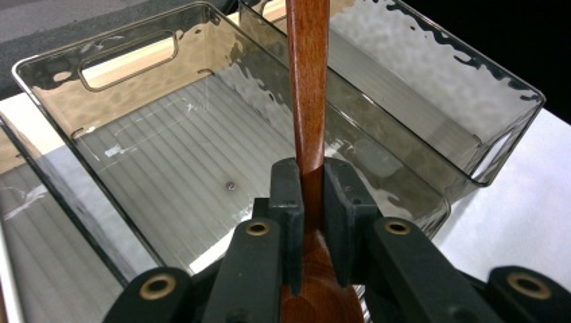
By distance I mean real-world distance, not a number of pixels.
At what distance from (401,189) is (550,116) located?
1.035 ft

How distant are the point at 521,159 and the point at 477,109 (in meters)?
0.080

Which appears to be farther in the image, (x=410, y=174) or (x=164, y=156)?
(x=164, y=156)

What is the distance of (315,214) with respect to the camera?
3.80 inches

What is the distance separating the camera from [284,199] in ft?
0.261

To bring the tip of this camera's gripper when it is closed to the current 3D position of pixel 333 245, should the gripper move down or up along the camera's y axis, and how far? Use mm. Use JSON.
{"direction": "down", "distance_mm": 18}

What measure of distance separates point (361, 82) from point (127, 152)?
25.9cm

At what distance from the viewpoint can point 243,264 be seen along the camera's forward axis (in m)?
0.059

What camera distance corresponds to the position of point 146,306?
52mm

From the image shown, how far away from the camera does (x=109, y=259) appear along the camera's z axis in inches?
5.43

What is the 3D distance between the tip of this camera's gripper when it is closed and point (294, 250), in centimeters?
4.0

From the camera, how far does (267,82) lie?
0.261 metres

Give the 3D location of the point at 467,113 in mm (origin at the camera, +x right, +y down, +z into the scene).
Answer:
(205, -53, 322)

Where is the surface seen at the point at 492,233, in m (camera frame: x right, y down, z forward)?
(0.194, 0.068, 0.269)

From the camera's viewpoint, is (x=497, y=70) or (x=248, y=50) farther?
(x=497, y=70)

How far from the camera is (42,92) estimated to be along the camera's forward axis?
0.209 meters

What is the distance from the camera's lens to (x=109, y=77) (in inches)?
9.47

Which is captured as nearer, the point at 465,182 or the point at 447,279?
the point at 447,279

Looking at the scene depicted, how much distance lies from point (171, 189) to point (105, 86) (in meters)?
0.103

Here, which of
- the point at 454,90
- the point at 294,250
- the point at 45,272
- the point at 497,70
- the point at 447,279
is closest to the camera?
the point at 447,279

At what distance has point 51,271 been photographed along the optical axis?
19.5 cm

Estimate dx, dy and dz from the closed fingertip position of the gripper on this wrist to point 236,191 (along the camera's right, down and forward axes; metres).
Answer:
(-0.051, 0.019, 0.135)

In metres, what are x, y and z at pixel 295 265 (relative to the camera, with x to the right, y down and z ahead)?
(0.003, 0.028, 0.078)

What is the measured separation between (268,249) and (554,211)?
0.363 meters

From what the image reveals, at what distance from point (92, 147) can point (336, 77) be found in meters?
0.213

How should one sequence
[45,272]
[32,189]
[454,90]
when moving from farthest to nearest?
[454,90], [32,189], [45,272]

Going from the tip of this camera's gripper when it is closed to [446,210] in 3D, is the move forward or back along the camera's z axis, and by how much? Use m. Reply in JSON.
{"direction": "forward", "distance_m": 0.070}
